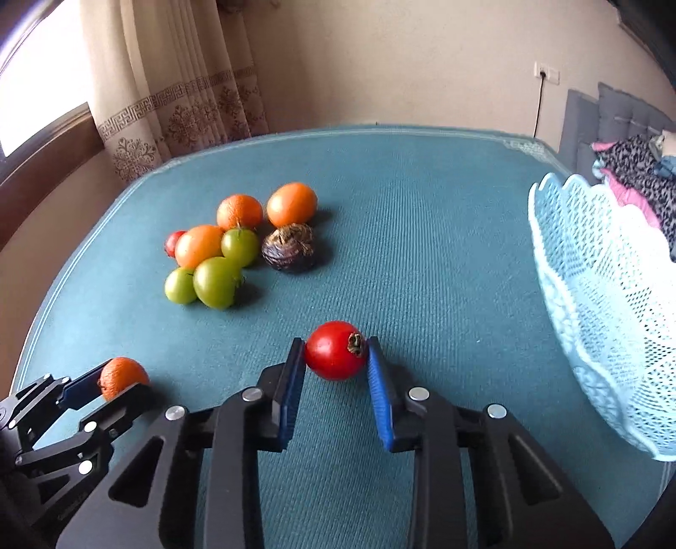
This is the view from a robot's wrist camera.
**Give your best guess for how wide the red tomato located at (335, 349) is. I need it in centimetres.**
The red tomato located at (335, 349): about 2.7 cm.

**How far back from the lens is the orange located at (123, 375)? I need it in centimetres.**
Maybe 10.4 cm.

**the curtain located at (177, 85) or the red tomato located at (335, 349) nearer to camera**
The red tomato, it seems.

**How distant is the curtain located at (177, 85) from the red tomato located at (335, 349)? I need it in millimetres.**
Straight line: 799 mm.

